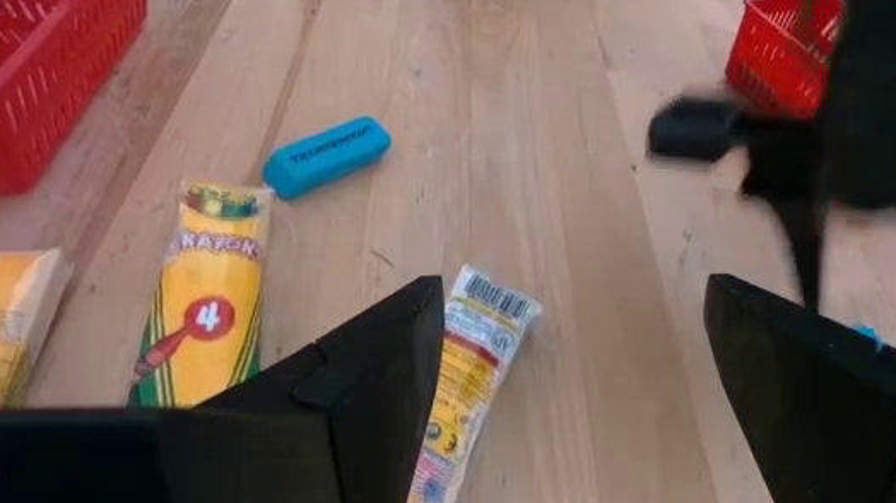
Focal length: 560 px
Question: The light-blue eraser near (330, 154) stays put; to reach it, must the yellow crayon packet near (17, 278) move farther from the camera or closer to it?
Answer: farther

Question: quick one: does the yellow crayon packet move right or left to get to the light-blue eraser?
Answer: right

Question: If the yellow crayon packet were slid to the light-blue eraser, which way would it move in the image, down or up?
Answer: up

